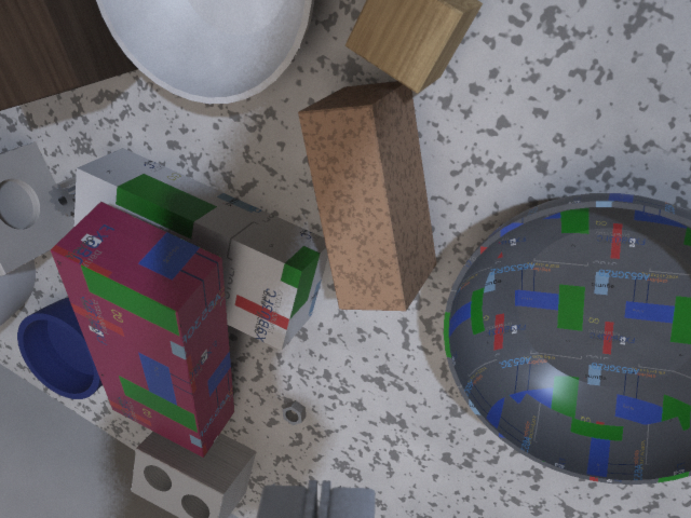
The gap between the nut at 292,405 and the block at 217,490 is 4.9 cm.
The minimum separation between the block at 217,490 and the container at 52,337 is 4.6 cm.
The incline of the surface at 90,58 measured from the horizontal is 90°.
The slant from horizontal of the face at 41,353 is 85°.
